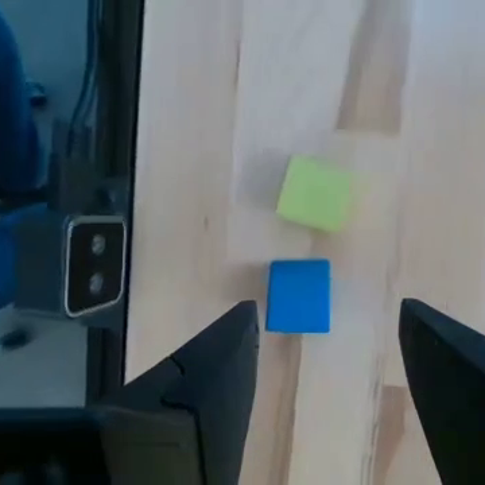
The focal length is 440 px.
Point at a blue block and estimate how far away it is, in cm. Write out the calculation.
Position in the image: (301, 276)
Opposite edges: (299, 260), (299, 332)
Size in the image = 332 − 260 = 72 px
Real size ≈ 3.5 cm
Depth = focal length × real size ÷ size in the image = 440 × 3.5 ÷ 72 = 21.4 cm
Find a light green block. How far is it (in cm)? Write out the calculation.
Position in the image: (315, 196)
Opposite edges: (283, 184), (350, 203)
Size in the image = √((350 − 283)² + (203 − 184)²) = 70 px
Real size ≈ 3.4 cm
Depth = focal length × real size ÷ size in the image = 440 × 3.4 ÷ 70 = 21.4 cm
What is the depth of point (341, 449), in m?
0.237
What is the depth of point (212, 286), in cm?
23.5
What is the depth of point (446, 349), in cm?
7.9
